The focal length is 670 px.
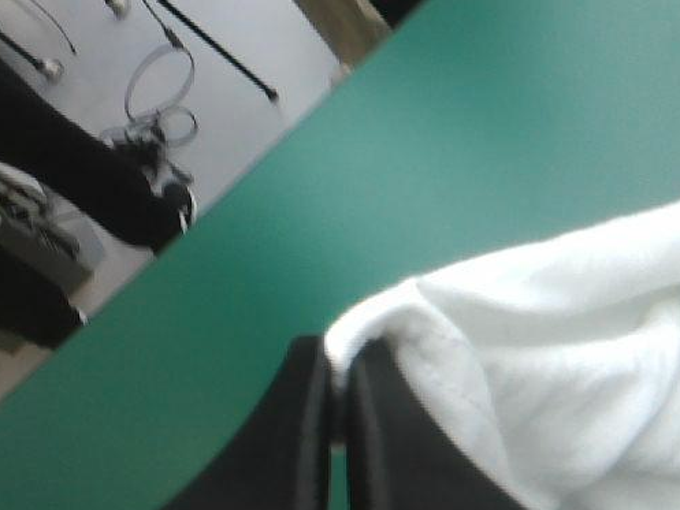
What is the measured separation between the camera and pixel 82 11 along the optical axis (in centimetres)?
254.7

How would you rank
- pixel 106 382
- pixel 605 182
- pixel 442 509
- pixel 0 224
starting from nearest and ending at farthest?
pixel 442 509 < pixel 605 182 < pixel 106 382 < pixel 0 224

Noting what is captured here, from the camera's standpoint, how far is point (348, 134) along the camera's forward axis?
0.676 m

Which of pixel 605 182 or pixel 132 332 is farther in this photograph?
pixel 132 332

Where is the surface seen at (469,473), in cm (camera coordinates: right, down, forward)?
(1.4, 2.4, 7.7)

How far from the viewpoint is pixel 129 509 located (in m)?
0.614

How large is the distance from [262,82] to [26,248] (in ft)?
2.472

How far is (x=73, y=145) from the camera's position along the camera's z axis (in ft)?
4.623

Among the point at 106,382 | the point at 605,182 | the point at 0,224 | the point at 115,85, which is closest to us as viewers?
the point at 605,182

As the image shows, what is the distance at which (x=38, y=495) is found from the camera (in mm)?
665

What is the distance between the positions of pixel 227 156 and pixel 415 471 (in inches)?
73.08

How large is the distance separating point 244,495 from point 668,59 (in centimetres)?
57.7

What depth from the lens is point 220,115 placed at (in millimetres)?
1960

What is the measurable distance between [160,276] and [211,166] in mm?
1223

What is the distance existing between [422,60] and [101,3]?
222.3 cm

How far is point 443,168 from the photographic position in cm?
60.7

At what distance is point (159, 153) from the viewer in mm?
1983

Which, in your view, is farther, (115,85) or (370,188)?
(115,85)

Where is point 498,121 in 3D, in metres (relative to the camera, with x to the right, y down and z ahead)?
(0.142, -0.120, 0.599)

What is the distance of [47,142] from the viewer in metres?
1.345

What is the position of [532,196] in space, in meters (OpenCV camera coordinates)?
(0.159, -0.049, 0.556)

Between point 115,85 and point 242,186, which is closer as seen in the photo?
point 242,186

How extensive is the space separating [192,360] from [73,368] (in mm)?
154
